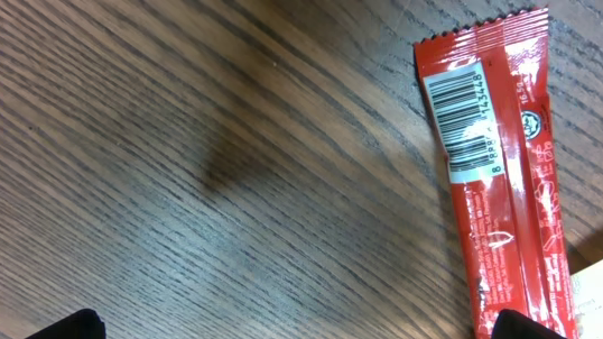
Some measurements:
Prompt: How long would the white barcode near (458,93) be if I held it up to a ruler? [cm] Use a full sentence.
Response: Lengthwise, the white barcode near (458,93) comes in at around 3 cm.

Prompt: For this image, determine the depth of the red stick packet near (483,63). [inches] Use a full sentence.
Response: The red stick packet near (483,63) sits 4 in from the camera.

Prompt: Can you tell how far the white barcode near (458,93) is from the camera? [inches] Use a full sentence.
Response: From where the picture was taken, the white barcode near (458,93) is about 4 in away.

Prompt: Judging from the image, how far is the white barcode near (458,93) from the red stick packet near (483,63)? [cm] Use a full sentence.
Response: The distance of the white barcode near (458,93) from the red stick packet near (483,63) is about 1 cm.

